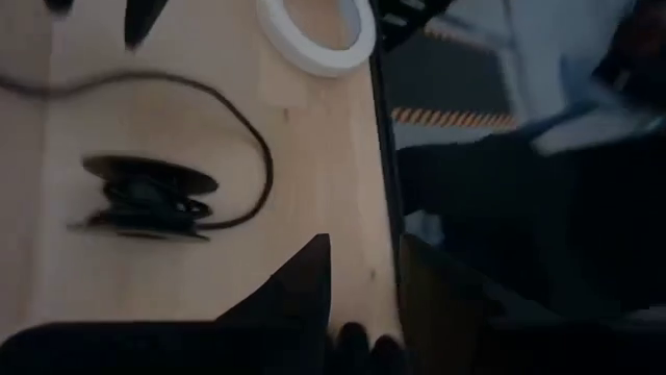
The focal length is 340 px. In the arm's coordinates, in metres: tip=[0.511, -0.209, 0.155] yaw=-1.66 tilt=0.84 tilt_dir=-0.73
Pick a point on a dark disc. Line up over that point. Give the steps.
Dark disc: at (111, 167)
Spot straight below the gripper: (230, 272)
Gap right in the image ≈ -0.076 m
Gap up in the image ≈ 0.046 m
Image right, in the arm's axes = (cos(yaw), sin(yaw)) = (cos(-1.66), sin(-1.66)) = (-0.089, -0.996)
Image up, in the arm's axes = (-sin(yaw), cos(yaw)) = (0.996, -0.089)
Move = gap right · image right + gap up · image up = -0.076 · (-0.089, -0.996) + 0.046 · (0.996, -0.089) = (0.053, 0.072) m
Goal = tip + move = (0.511, -0.209) + (0.053, 0.072) = (0.564, -0.137) m
Length of the move = √(0.053² + 0.072²) = 0.089 m
Lined up before moving (within 0.02 m)? 0.089 ≥ 0.02, so no
